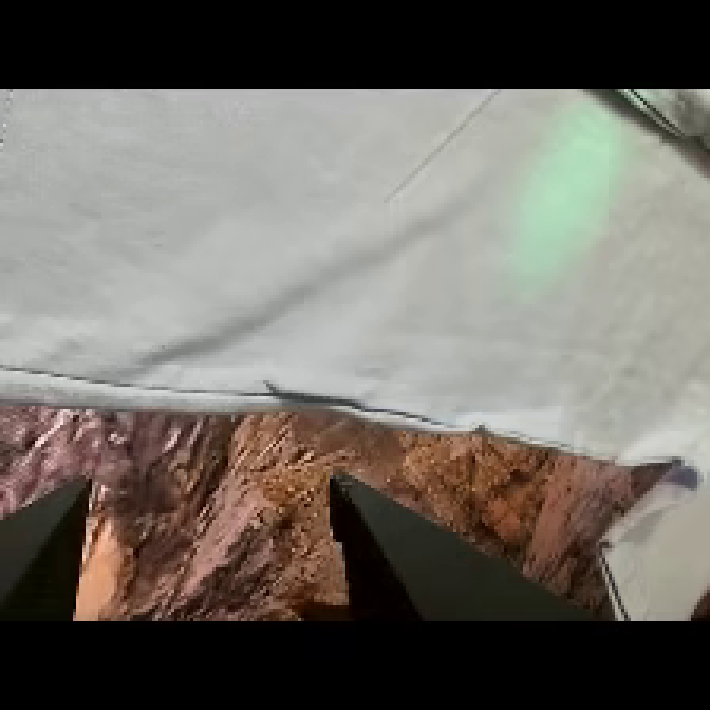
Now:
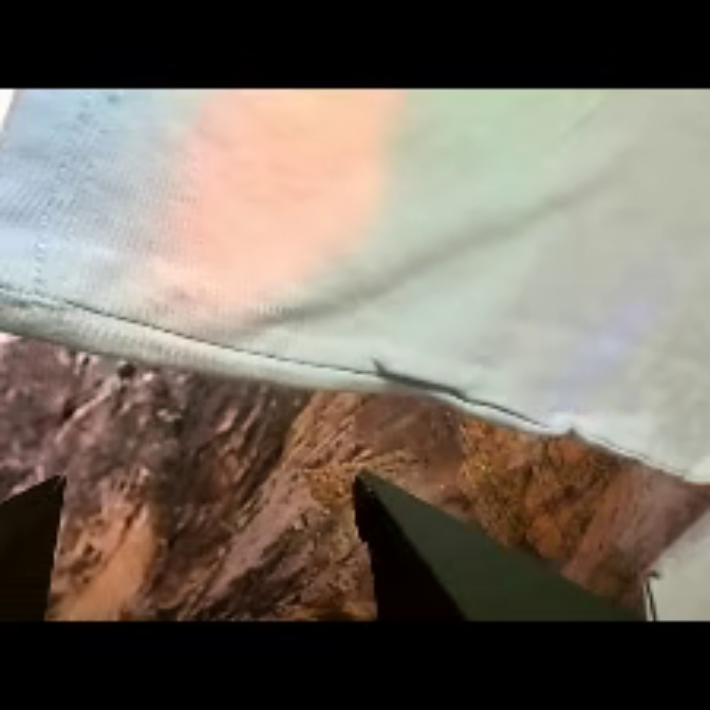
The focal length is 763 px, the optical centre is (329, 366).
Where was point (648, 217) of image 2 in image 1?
[511, 227]
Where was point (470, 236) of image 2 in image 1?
[338, 264]
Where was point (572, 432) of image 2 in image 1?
[480, 429]
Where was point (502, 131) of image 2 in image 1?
[350, 172]
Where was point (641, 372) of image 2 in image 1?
[541, 367]
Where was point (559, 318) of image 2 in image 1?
[444, 327]
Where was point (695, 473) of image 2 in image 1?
[625, 457]
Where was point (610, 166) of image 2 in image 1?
[461, 188]
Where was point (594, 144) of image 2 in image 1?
[441, 171]
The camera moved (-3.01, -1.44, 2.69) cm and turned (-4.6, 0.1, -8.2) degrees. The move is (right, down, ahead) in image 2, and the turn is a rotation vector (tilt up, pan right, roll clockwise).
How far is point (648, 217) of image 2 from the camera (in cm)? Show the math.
Match in image 1: (511, 227)
Lens distortion: small
Without the rotation = (511, 227) rotated by (4.6, -0.1, 8.2) degrees = (535, 191)
Parallax in x = 535 − 648 = -113 px
Pixels from centre = 535 − 329 = 206 px
Depth = (focal length × move right − pixels from centre × move ahead) ÷ parallax = (763 × (-3.01) − 206 × 2.69) ÷ (-113) = (-2296.63 − 554.14) ÷ (-113) = -2850.77 ÷ (-113) = 25.2 cm
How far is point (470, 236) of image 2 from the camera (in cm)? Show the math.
Match in image 1: (338, 264)
Lens distortion: small
Without the rotation = (338, 264) rotated by (4.6, -0.1, 8.2) degrees = (356, 203)
Parallax in x = 356 − 470 = -114 px
Pixels from centre = 356 − 329 = 27 px
Depth = (focal length × move right − pixels from centre × move ahead) ÷ parallax = (763 × (-3.01) − 27 × 2.69) ÷ (-114) = (-2296.63 − 72.63) ÷ (-114) = -2369.26 ÷ (-114) = 20.8 cm
